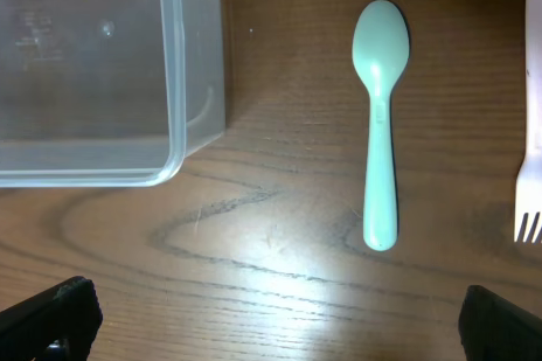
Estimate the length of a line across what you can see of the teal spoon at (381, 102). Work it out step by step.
True size ~ 15.9 cm
Edge pixels: (381, 0), (381, 250)
Size in pixels = 250 - 0 = 250 px
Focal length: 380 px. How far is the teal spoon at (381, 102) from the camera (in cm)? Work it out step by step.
Depth = focal length * true size / size in pixels = 380 * 15.9 / 250 = 24.2 cm
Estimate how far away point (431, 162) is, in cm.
24.3
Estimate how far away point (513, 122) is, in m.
0.228
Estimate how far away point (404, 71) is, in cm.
23.5
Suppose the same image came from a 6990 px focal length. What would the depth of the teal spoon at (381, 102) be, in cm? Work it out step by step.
Depth = focal length * true size / size in pixels = 6990 * 15.9 / 250 = 444.6 cm
